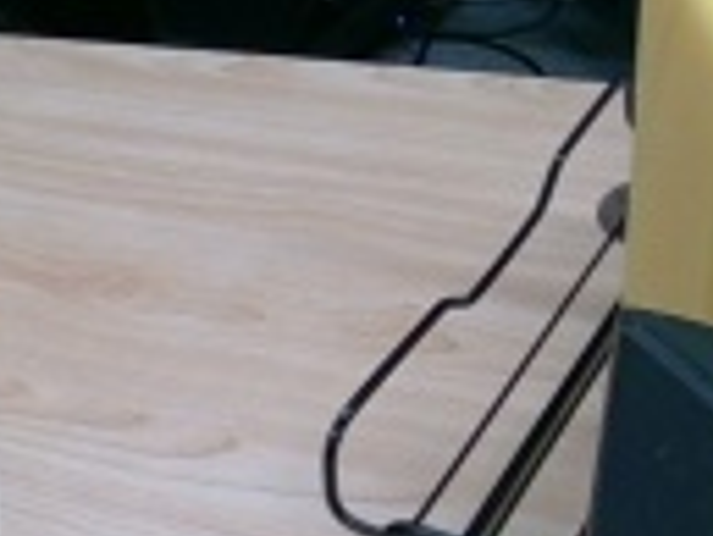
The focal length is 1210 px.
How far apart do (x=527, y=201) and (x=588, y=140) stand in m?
0.048

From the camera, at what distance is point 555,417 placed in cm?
35.3

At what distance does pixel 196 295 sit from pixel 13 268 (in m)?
0.082

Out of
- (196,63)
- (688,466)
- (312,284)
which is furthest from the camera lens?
(196,63)

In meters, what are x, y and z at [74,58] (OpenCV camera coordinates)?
(-0.143, -0.106, 0.603)

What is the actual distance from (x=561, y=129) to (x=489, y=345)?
0.435 feet

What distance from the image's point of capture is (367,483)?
1.109 ft

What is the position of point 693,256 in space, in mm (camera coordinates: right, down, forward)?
(67, -2, 254)

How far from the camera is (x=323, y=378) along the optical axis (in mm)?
378

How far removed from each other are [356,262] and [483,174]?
0.068m

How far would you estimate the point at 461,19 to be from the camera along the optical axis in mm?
1931

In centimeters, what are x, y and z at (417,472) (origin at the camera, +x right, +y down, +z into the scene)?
(1.6, 5.8, 34.0)

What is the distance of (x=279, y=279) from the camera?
42.5 centimetres

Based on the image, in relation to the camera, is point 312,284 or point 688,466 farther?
point 312,284

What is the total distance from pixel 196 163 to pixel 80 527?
0.665 ft

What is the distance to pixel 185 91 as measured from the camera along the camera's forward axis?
0.554 meters

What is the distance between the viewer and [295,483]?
0.341 meters

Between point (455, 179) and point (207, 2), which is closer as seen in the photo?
point (455, 179)

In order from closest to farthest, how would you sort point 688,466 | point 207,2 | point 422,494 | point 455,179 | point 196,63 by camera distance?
1. point 688,466
2. point 422,494
3. point 455,179
4. point 196,63
5. point 207,2

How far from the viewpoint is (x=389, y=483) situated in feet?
1.107

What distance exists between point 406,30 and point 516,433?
5.310 ft

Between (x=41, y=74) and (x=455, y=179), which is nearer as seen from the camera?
(x=455, y=179)

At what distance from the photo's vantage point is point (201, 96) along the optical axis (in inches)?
21.45
